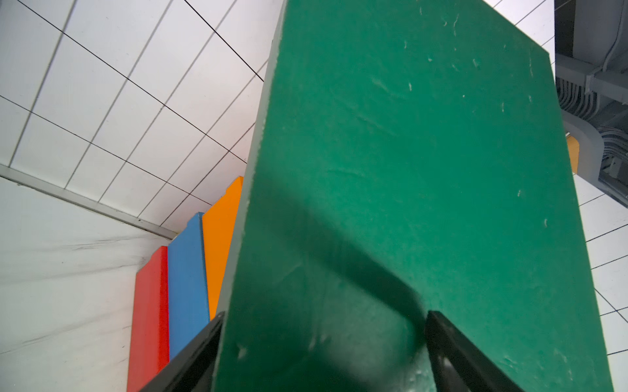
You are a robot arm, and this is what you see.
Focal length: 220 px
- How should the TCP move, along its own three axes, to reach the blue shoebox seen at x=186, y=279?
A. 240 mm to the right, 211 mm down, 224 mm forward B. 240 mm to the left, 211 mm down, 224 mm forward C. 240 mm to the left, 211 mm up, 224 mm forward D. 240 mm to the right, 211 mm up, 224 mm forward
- B
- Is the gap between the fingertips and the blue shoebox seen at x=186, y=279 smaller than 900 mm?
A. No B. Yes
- B
